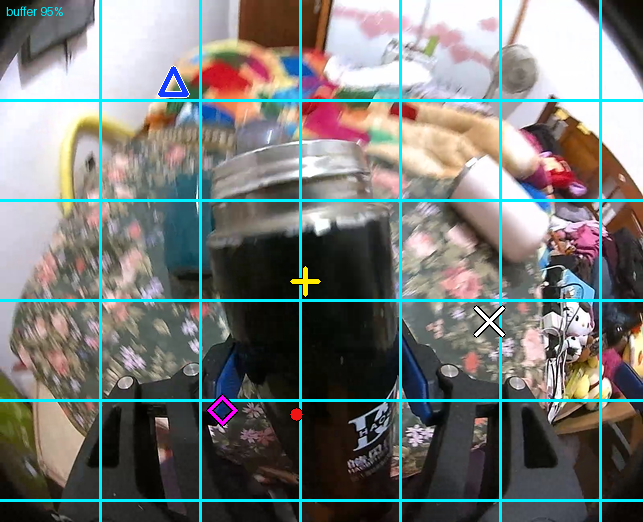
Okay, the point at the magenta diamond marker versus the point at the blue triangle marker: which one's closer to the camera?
point at the magenta diamond marker
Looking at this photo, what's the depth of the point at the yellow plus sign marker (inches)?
2.7
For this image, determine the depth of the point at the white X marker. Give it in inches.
9.0
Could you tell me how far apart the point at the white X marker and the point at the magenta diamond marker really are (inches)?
10.9
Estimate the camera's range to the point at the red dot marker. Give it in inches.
3.2
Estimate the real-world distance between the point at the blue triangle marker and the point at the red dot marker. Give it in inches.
34.0
